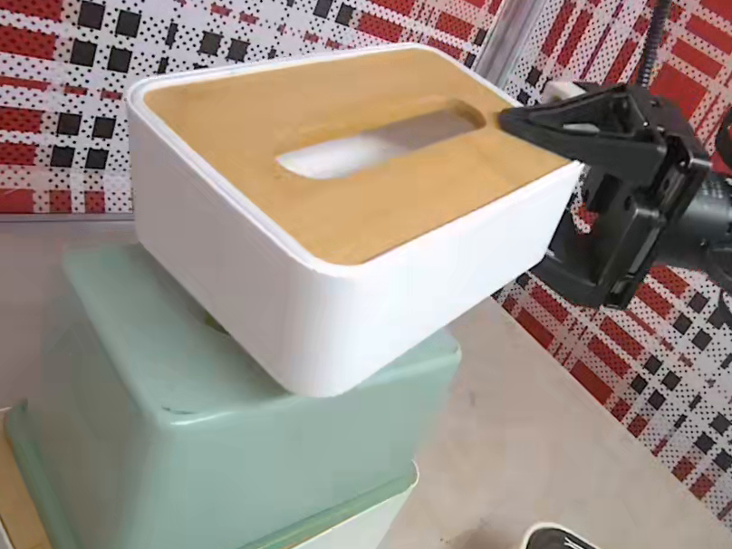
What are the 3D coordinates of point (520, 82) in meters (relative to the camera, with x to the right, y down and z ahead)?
(0.230, -0.260, 0.878)

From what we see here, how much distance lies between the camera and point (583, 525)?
1.812 ft

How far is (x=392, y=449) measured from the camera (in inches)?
13.60

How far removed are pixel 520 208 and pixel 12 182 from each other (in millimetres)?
550

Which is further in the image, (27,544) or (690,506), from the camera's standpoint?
(690,506)

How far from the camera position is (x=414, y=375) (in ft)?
1.002

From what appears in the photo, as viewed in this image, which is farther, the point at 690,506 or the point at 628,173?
the point at 690,506

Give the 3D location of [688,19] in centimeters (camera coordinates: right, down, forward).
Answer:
(39.5, -29.3, 70.2)

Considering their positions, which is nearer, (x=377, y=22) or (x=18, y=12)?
(x=18, y=12)

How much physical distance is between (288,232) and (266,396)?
73 millimetres

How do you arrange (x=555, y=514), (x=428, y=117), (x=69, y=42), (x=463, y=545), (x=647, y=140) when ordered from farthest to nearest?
(x=69, y=42) → (x=555, y=514) → (x=463, y=545) → (x=428, y=117) → (x=647, y=140)

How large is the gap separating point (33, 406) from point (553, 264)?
0.859 feet

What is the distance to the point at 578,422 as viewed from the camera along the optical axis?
688mm

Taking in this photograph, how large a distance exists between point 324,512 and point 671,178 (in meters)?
0.248

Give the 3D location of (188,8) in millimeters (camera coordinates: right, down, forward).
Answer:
(-158, -233, 636)

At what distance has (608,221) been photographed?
0.318 meters

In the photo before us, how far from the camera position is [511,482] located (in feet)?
1.856

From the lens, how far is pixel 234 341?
27.5cm

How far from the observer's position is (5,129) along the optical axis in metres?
0.618

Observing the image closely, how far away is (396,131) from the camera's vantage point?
1.002 ft

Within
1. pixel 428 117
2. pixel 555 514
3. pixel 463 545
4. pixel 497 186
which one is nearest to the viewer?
pixel 497 186

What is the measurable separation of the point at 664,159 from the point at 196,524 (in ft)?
0.876

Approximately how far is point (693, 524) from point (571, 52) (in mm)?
587
